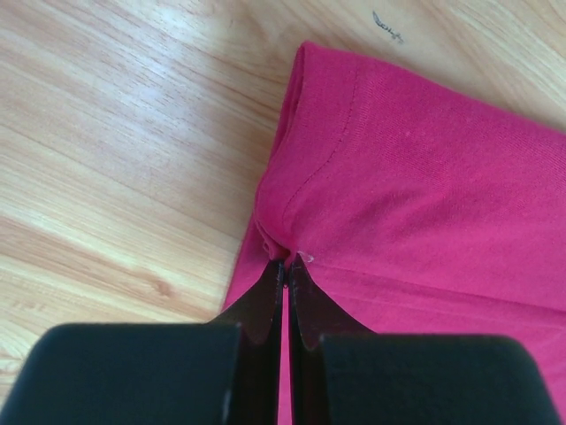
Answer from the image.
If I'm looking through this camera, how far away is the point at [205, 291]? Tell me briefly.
Close to 0.162 m.

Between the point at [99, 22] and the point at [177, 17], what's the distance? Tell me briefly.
0.022 m

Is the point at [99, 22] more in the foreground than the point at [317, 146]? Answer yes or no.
yes

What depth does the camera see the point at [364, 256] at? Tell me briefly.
About 0.154 m from the camera.

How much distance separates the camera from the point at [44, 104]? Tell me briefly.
Maybe 0.108 m.

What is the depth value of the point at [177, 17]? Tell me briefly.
Somewhere near 0.098 m.

